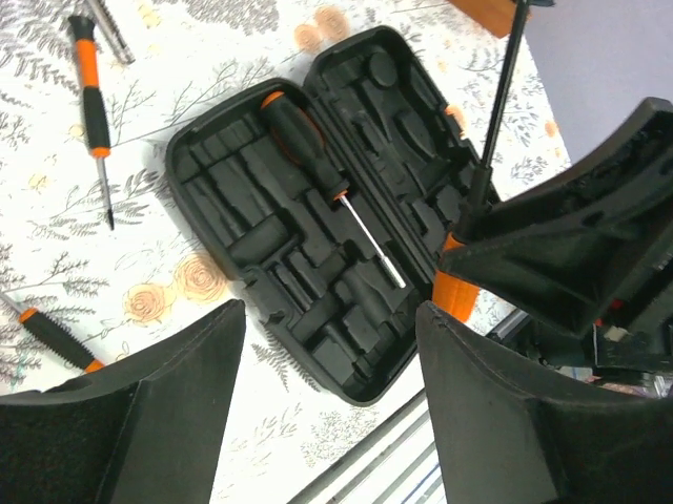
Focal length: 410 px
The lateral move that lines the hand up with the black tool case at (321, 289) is 1.0 cm to the left.
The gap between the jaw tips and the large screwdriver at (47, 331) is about 18.7 cm.
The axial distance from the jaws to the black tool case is 10.5 cm.
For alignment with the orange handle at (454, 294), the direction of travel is right.
